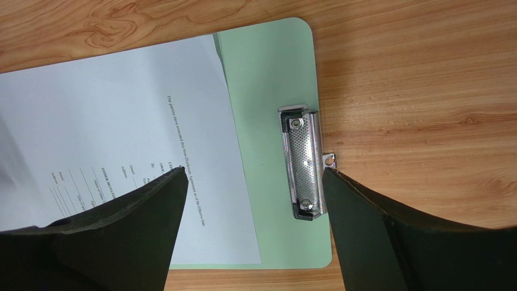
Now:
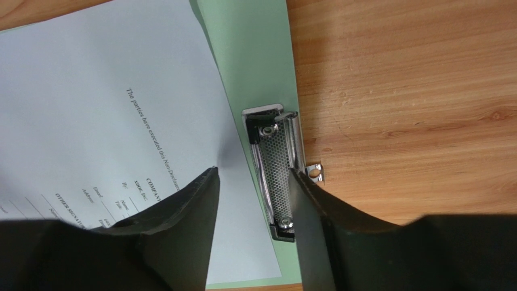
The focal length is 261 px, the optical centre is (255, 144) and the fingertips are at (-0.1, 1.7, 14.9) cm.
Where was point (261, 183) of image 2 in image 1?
[286, 165]
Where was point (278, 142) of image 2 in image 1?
[303, 133]
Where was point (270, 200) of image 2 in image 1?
[294, 181]
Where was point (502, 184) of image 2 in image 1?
[485, 180]
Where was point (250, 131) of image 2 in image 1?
[283, 124]
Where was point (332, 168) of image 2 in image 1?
[344, 158]
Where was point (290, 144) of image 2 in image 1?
[312, 136]
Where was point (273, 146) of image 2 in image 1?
[299, 136]
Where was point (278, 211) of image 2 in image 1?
[300, 193]
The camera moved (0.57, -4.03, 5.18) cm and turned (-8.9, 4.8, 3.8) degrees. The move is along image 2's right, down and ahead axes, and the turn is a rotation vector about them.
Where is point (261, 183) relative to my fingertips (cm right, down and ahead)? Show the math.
Match in image 1: (286, 165)
Lens distortion: small
Corrected for the turn = (286, 165) rotated by (8.9, -4.8, -3.8) degrees = (264, 123)
Disparity in y = 123 - 183 = -60 px
Pixels from centre = 123 - 144 = -21 px
Depth = (focal length * move down - pixels from centre * move ahead) / disparity = (261 * (-4.03) - (-21) * 5.18) / (-60) = (-1051.83 - (-108.78)) / (-60) = -943.05 / (-60) = 15.7 cm
Right of the camera = (x - centre x) * depth / focal length = (261 - 255) * 15.7 / 261 = 0.4 cm
Down from the camera = (y - centre y) * depth / focal length = (183 - 144) * 15.7 / 261 = 2.3 cm
From the fingertips = (right, down, depth) - fingertips = (0.4, 2.3, 15.7) - (-0.1, 1.7, 14.9) = (0.5, 0.6, 0.8) cm
Between the fingers? yes
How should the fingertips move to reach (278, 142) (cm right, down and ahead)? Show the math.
Match in image 1: (303, 133)
Lens distortion: small
Corrected for the turn = (303, 133) rotated by (8.9, -4.8, -3.8) degrees = (279, 90)
Disparity in y = 90 - 142 = -52 px
Pixels from centre = 90 - 144 = -54 px
Depth = (focal length * move down - pixels from centre * move ahead) / disparity = (261 * (-4.03) - (-54) * 5.18) / (-52) = (-1051.83 - (-279.72)) / (-52) = -772.11 / (-52) = 14.8 cm
Right of the camera = (x - centre x) * depth / focal length = (278 - 255) * 14.8 / 261 = 1.3 cm
Down from the camera = (y - centre y) * depth / focal length = (142 - 144) * 14.8 / 261 = -0.1 cm
From the fingertips = (right, down, depth) - fingertips = (1.3, -0.1, 14.8) - (-0.1, 1.7, 14.9) = (1.4, -1.8, -0.1) cm
Between the fingers? maybe
